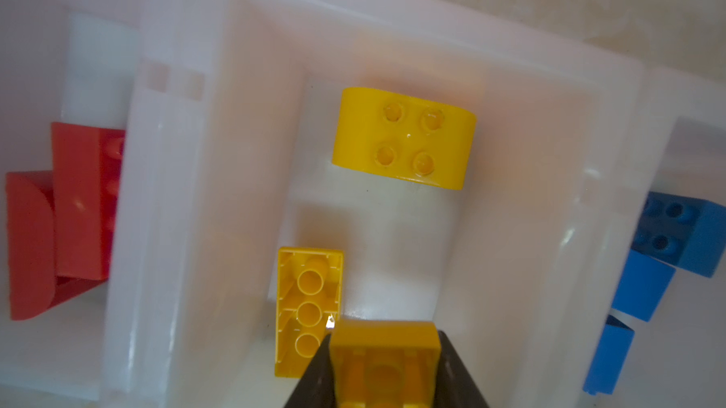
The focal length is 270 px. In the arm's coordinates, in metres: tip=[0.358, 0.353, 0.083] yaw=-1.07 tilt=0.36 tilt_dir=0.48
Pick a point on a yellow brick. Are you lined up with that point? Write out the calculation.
Yellow brick: at (384, 380)
Spot straight below the gripper: (379, 348)
Offset right in the image ≈ 0.001 m
Offset up in the image ≈ 0.003 m
Image right, in the arm's axes = (cos(yaw), sin(yaw)) = (cos(-1.07), sin(-1.07)) = (0.480, -0.877)
Image up, in the arm's axes = (-sin(yaw), cos(yaw)) = (0.877, 0.480)
Move = offset right * image right + offset up * image up = 0.001 * (0.480, -0.877) + 0.003 * (0.877, 0.480) = (0.003, 0.001) m
Goal = tip + move = (0.358, 0.353) + (0.003, 0.001) = (0.361, 0.354) m
Length of the move = sqrt(0.003^2 + 0.001^2) = 0.003 m
Lined up (within 0.02 m)? 0.003 < 0.02, so yes
